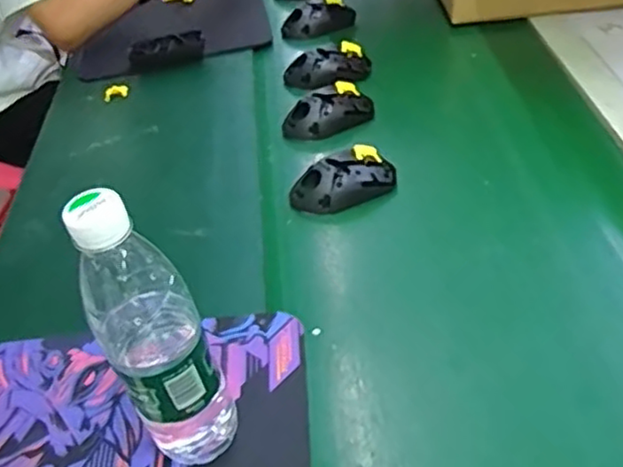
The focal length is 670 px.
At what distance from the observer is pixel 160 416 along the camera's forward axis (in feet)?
1.43

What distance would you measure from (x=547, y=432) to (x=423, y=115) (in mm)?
470

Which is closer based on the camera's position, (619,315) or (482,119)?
(619,315)

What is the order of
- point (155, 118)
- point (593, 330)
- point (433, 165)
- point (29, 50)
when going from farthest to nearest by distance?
point (29, 50) → point (155, 118) → point (433, 165) → point (593, 330)

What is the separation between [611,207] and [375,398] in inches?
13.39

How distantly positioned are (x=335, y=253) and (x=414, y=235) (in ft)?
0.28

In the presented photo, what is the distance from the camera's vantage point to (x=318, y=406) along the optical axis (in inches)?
20.37

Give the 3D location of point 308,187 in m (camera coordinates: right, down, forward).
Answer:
(-0.003, -0.048, 0.710)

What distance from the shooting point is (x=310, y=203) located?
0.71 m

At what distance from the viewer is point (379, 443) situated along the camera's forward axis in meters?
0.49

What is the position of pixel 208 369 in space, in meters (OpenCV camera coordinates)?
(-0.069, 0.091, 0.439)

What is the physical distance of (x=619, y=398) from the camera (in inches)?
19.94

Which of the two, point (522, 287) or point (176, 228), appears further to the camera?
point (176, 228)

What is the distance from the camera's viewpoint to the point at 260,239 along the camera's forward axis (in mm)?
689

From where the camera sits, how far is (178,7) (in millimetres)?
1168

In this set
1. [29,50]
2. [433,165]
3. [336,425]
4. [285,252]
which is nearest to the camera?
[336,425]

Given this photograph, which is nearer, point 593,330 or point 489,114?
point 593,330

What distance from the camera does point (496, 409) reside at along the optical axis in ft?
1.67

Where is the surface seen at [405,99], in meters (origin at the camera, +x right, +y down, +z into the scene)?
(0.122, -0.173, 0.885)

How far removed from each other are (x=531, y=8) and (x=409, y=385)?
0.68 m

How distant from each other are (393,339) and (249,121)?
40.1cm

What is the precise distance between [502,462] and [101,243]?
1.060ft

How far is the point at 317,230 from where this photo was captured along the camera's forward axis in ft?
2.27
